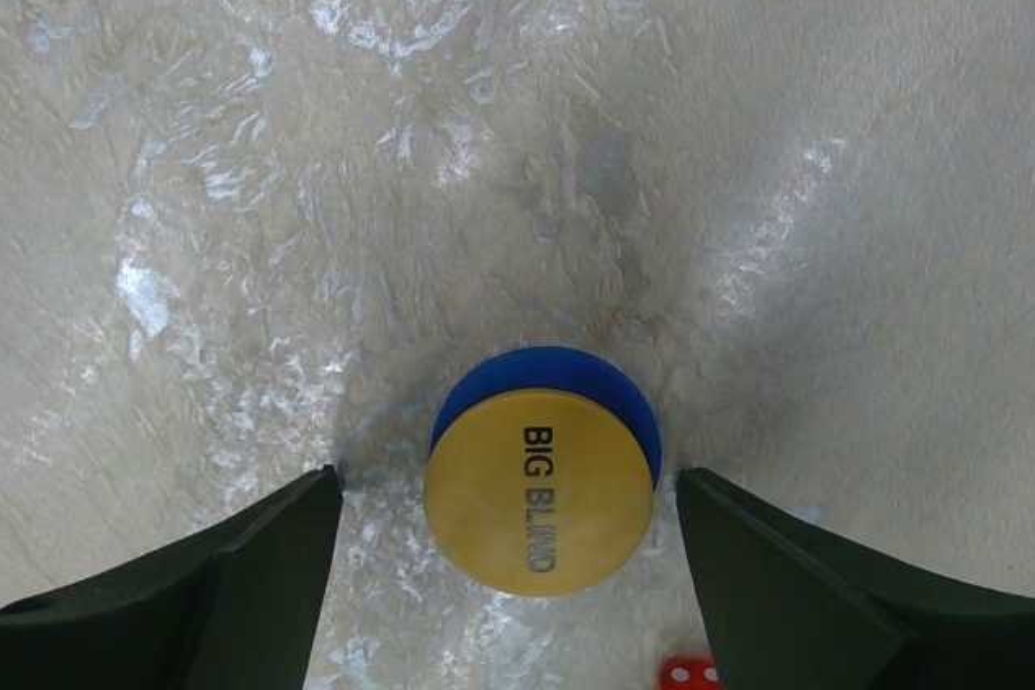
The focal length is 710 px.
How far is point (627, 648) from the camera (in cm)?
16.8
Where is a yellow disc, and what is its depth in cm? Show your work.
Position in the image: (538, 476)
Opposite edges: (425, 492), (651, 492)
Size in pixels = 651 - 425 = 226 px
Real size ≈ 4.7 cm
Depth = focal length × real size / size in pixels = 710 × 4.7 / 226 = 14.8 cm
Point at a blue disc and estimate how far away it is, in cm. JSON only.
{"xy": [566, 370], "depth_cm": 14.5}
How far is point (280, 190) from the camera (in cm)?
14.0
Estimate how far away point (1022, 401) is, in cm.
15.0
